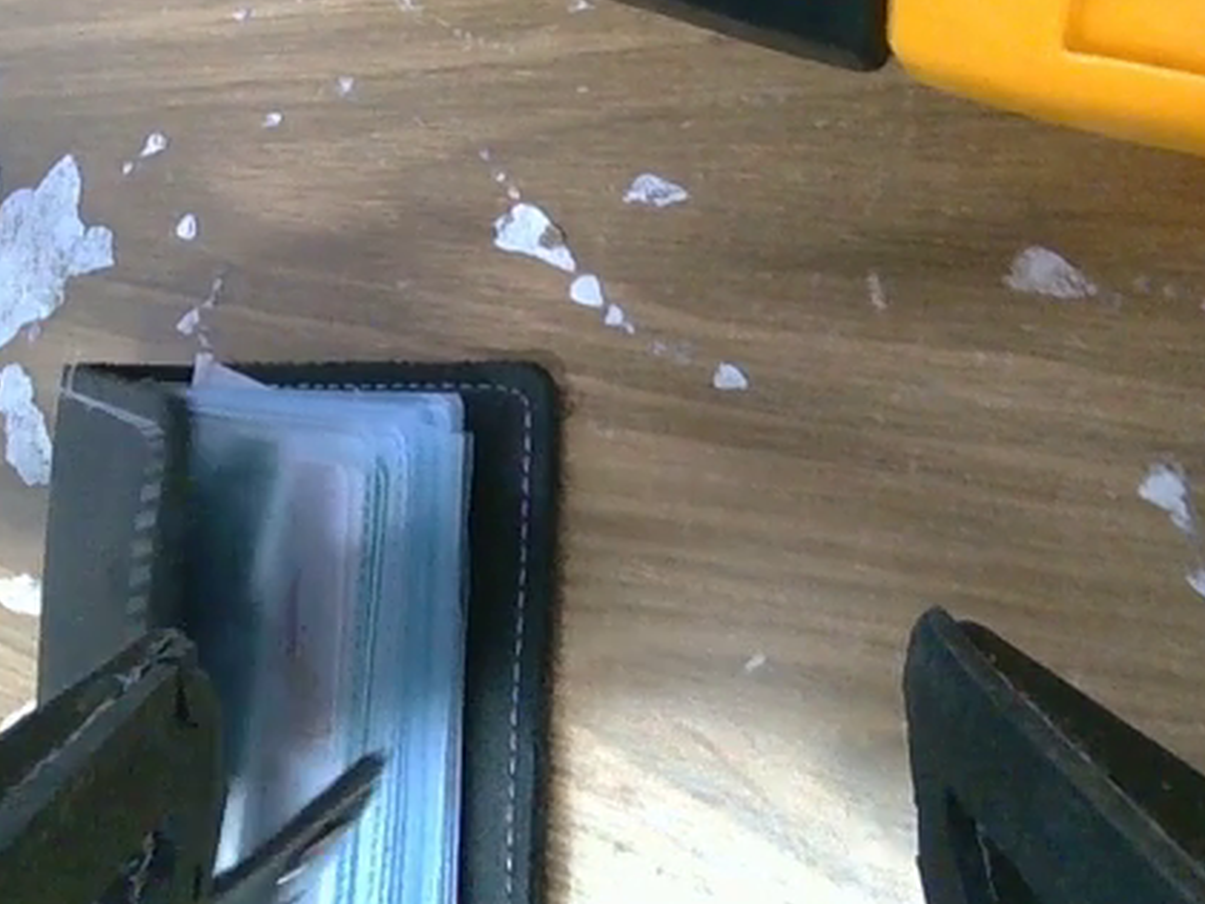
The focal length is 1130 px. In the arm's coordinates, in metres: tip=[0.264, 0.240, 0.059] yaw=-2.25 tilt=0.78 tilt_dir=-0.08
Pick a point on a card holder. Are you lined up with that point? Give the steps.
Card holder: at (354, 678)
Spot straight below the gripper: (753, 634)
Offset right in the image ~ -0.043 m
Offset up in the image ~ -0.005 m
Image right, in the arm's axes = (cos(yaw), sin(yaw)) = (cos(-2.25), sin(-2.25)) = (-0.628, -0.778)
Image up, in the arm's axes = (-sin(yaw), cos(yaw)) = (0.778, -0.628)
Move = offset right * image right + offset up * image up = -0.043 * (-0.628, -0.778) + (-0.005) * (0.778, -0.628) = (0.023, 0.037) m
New position = tip + move = (0.264, 0.240) + (0.023, 0.037) = (0.287, 0.277) m
Distance to move = sqrt(0.023**2 + 0.037**2) = 0.044 m
Lined up (within 0.02 m)? 0.044 >= 0.02, so no
